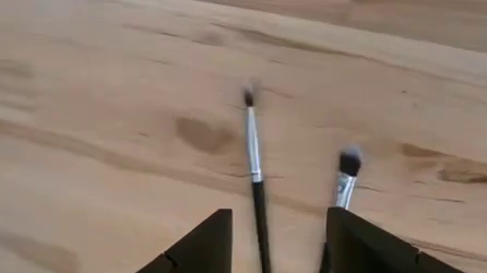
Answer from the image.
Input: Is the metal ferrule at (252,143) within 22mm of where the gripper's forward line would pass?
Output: Yes.
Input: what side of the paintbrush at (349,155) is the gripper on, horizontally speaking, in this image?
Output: left
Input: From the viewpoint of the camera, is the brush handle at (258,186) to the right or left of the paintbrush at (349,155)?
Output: left
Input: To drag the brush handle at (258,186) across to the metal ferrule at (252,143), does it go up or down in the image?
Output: up
